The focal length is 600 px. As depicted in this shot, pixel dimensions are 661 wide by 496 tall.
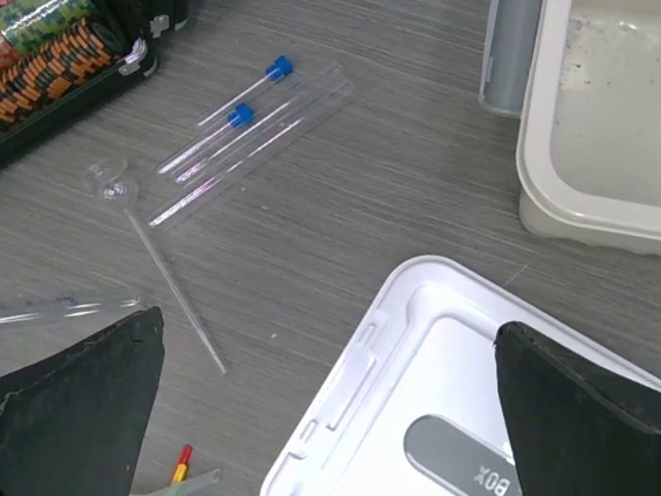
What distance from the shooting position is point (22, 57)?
439 millimetres

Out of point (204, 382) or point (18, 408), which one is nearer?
point (18, 408)

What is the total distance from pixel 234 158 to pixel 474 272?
191 mm

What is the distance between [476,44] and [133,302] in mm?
308

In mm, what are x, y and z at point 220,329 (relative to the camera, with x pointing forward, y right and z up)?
(416, -77, -57)

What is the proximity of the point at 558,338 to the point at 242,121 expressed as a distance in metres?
0.264

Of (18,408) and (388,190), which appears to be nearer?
(18,408)

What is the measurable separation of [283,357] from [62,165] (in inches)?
8.87

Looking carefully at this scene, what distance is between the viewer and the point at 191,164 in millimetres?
440

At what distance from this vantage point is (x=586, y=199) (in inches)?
10.18

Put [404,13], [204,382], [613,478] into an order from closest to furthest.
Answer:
1. [613,478]
2. [204,382]
3. [404,13]

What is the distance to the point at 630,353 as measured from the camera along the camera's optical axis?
0.380 m

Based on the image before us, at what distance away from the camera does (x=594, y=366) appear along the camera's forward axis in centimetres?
10.9

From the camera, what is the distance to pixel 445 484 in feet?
1.202

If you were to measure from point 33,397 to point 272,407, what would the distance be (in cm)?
32.3

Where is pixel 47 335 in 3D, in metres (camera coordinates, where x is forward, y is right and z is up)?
(0.428, -0.204, -0.064)

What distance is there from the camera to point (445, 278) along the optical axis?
39.4 centimetres

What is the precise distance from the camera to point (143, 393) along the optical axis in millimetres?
137

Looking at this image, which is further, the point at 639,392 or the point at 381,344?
the point at 381,344

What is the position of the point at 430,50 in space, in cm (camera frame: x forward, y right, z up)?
(43.6, 7.3, 14.4)

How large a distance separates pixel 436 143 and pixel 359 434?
0.679ft

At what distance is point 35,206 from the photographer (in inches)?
17.73

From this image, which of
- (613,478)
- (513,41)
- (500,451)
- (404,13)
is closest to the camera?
(613,478)
